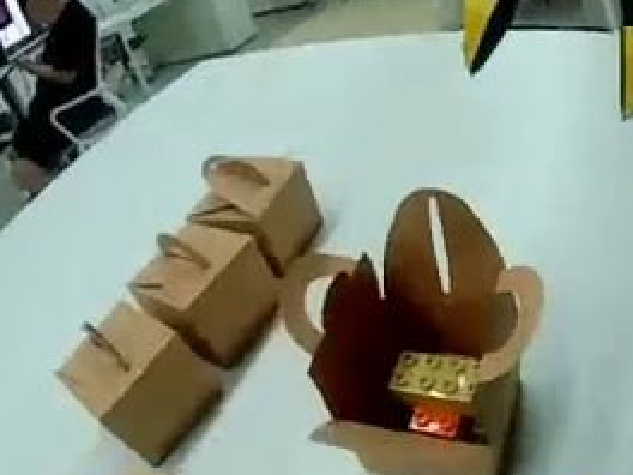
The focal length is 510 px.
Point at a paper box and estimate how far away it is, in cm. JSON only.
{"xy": [262, 200], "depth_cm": 48.4}
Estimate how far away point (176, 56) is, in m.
4.16
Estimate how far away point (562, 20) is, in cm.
265.3
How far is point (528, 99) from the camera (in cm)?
66.0
